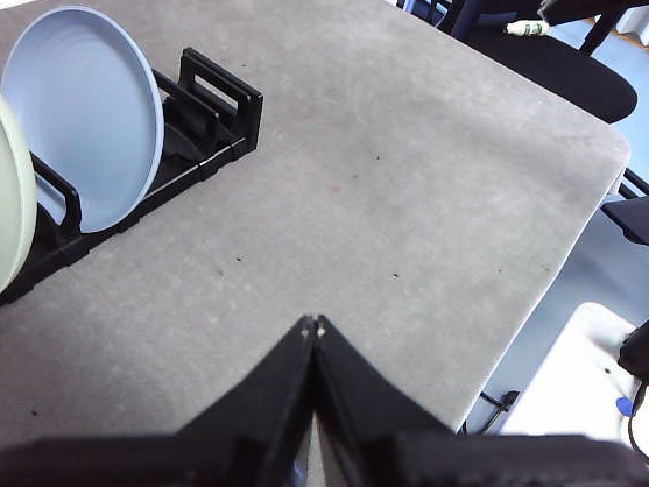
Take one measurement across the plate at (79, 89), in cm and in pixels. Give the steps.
Physical span ≈ 18.1 cm
Opposite edges: (36, 20), (144, 194)
Apparent span = √((144 − 36)² + (194 − 20)²) = 205 px
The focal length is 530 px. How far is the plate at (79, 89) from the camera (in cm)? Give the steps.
Depth = focal length × physical span / apparent span = 530 × 18.1 / 205 = 46.8 cm
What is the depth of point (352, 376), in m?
0.097
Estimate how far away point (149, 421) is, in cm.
40.9
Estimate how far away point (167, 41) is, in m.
0.765
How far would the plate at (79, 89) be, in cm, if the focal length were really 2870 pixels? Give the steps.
Depth = focal length × physical span / apparent span = 2870 × 18.1 / 205 = 253.4 cm
